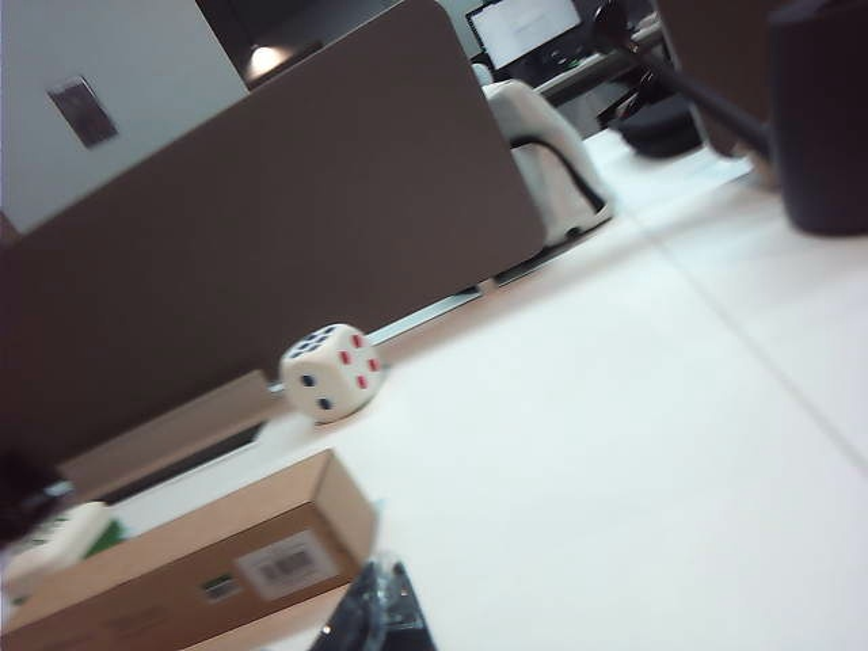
How far must the fingertips go to be at the box @ column 205, row 562? Answer in cm.

About 37.6 centimeters.

